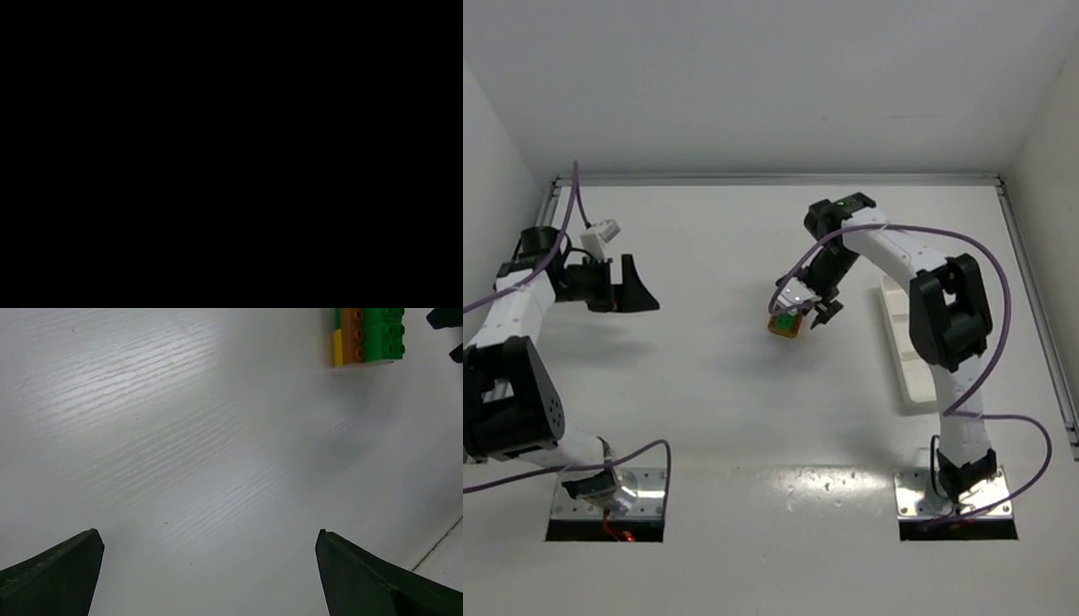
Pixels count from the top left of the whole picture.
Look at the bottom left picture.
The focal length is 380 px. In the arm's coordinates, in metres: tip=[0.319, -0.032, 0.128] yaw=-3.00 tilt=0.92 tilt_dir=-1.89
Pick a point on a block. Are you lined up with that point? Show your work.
Block: pixel (369, 326)
Going straight down, the gripper lands at: (121, 509)
Offset right in the image ≈ 0.209 m
Offset up in the image ≈ 0.148 m
Image right, in the arm's axes = (cos(yaw), sin(yaw)) = (cos(-3.00), sin(-3.00)) = (-0.990, -0.141)
Image up, in the arm's axes = (-sin(yaw), cos(yaw)) = (0.141, -0.990)
Move = offset right * image right + offset up * image up = 0.209 * (-0.990, -0.141) + 0.148 * (0.141, -0.990) = (-0.186, -0.176) m
New position = tip + move = (0.319, -0.032) + (-0.186, -0.176) = (0.133, -0.208) m
Distance to move = sqrt((-0.186)^2 + (-0.176)^2) = 0.256 m
Lined up (within 0.02 m)? 0.256 >= 0.02, so no
